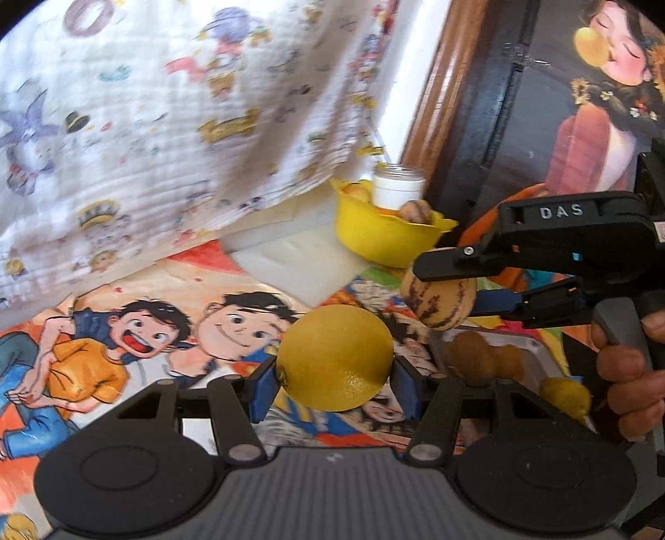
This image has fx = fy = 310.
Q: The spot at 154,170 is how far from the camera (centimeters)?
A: 19.9 cm.
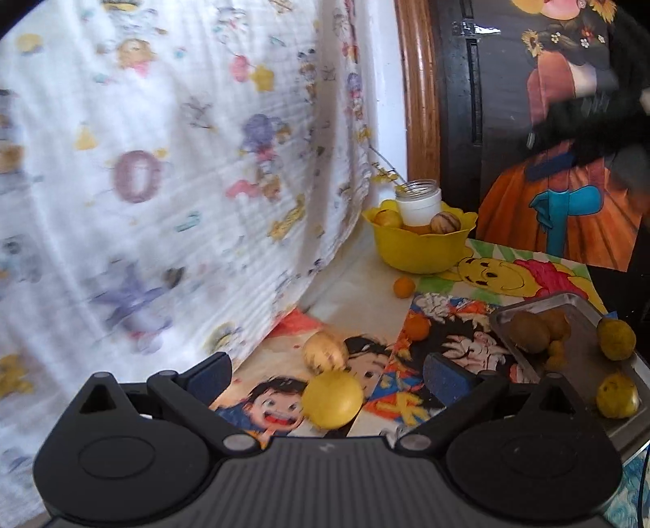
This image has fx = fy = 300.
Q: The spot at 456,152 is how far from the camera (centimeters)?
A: 74.7 cm.
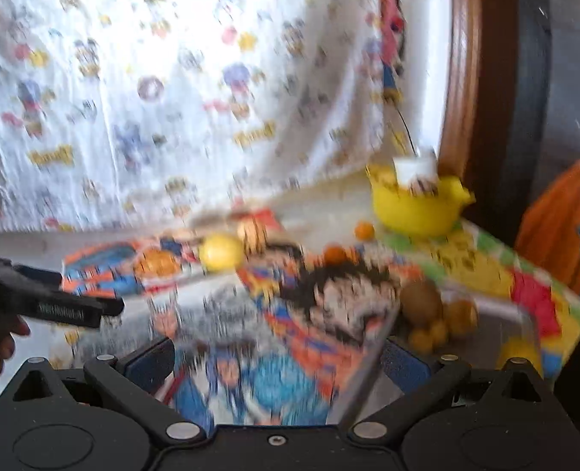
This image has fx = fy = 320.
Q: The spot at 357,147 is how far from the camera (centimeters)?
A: 59.4 cm.
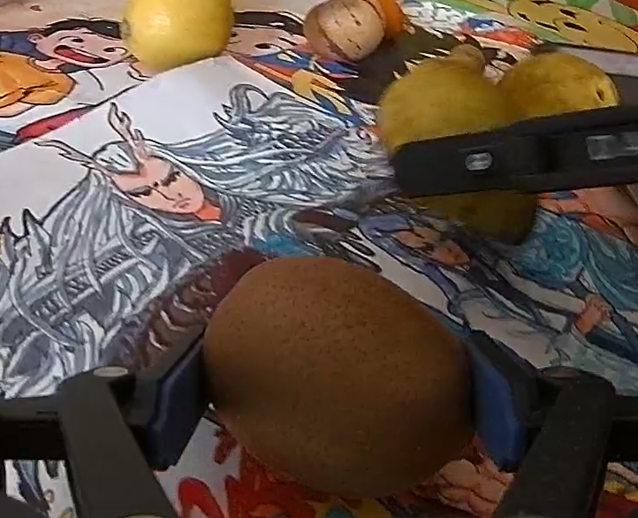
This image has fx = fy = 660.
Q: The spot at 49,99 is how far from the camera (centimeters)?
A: 29.2 cm.
